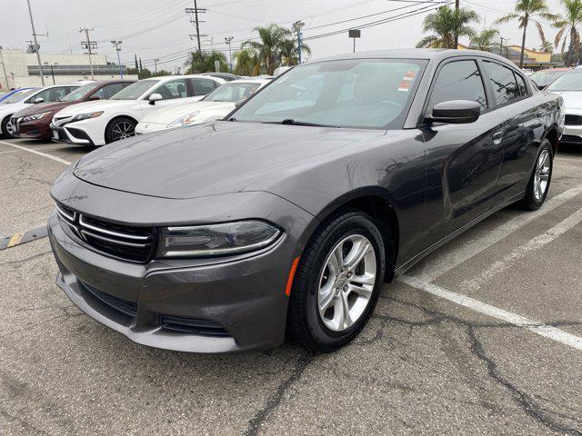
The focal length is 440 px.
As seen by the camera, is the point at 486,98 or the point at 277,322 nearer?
the point at 277,322

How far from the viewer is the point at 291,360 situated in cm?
225

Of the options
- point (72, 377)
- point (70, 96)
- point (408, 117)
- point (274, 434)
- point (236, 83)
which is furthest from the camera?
point (70, 96)

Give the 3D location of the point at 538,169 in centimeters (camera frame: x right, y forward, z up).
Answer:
(244, 437, 48)

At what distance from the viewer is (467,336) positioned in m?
2.43

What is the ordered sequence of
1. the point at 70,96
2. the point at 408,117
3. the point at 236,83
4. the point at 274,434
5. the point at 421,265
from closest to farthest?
the point at 274,434 → the point at 408,117 → the point at 421,265 → the point at 236,83 → the point at 70,96

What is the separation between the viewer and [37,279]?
3.29 m

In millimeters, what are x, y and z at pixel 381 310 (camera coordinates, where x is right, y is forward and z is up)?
(554, 2715, -565)

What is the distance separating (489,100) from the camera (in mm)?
3465

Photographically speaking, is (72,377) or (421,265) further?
(421,265)

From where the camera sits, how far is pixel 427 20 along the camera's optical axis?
28.5 metres

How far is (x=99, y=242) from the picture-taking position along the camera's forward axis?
2.01 meters

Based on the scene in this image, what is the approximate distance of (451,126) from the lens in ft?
9.46

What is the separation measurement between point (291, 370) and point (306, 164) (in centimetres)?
101

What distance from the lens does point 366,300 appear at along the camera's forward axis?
2.42 meters

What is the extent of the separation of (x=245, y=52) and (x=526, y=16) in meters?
21.4

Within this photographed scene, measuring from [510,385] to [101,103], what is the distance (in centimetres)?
930

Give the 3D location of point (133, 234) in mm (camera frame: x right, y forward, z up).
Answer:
(-657, 1847, -70)

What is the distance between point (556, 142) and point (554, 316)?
285 cm

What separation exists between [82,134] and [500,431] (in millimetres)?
8857

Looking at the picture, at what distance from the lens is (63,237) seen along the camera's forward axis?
2262 millimetres

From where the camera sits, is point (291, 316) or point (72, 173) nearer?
point (291, 316)

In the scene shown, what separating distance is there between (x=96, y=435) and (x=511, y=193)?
11.8ft
